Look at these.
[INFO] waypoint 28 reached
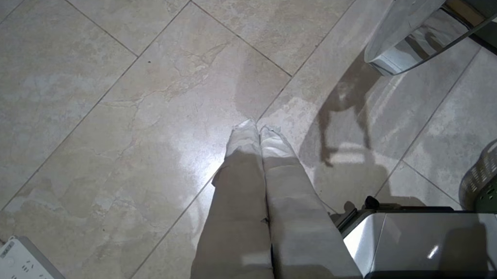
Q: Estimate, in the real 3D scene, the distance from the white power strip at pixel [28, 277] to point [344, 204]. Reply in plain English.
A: About 77.5 cm.
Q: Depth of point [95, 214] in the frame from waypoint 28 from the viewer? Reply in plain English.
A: It's roughly 74.1 cm from the lens.
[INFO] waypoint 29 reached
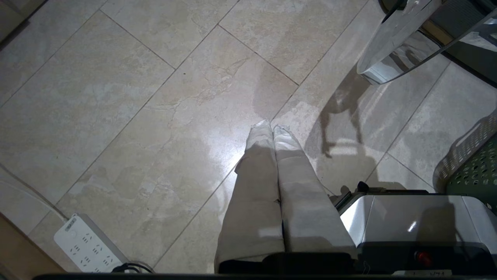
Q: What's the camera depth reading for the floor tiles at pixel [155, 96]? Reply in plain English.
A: It's roughly 80.6 cm from the lens.
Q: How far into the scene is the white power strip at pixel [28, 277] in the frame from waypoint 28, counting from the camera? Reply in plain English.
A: The depth is 69.5 cm.
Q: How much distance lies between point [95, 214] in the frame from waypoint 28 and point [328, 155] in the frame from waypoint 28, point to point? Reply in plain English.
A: 59.1 cm
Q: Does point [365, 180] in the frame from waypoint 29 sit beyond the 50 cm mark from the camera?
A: yes
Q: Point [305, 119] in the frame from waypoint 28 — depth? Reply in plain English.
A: 79.8 cm.
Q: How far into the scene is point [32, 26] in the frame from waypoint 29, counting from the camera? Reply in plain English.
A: It's roughly 85.3 cm from the lens.
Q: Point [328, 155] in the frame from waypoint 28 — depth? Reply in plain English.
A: 78.7 cm, roughly.
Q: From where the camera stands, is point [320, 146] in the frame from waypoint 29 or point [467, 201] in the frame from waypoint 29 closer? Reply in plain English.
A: Point [467, 201] in the frame from waypoint 29 is nearer the lens.
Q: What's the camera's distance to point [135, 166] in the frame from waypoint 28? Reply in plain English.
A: It's about 76.4 cm away.
